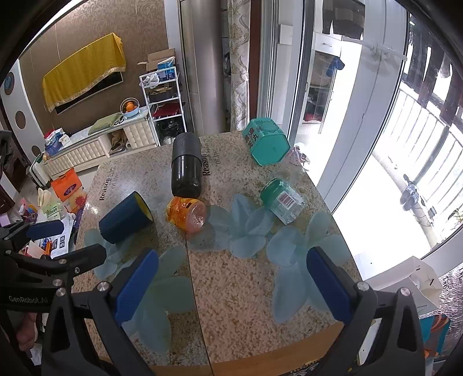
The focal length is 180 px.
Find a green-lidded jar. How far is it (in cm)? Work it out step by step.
Location: (278, 197)
Opposite edges: (265, 185), (298, 215)
Span in the image = sqrt((298 - 265)**2 + (215 - 185)**2) = 45 px
Actual span ~ 8.7 cm
Distance = focal length * actual span / span in the image = 180 * 8.7 / 45 = 34.8 cm
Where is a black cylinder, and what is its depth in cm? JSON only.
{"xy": [187, 184], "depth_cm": 35.2}
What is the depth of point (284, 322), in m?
0.238
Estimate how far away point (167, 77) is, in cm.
117.9
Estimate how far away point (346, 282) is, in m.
0.069
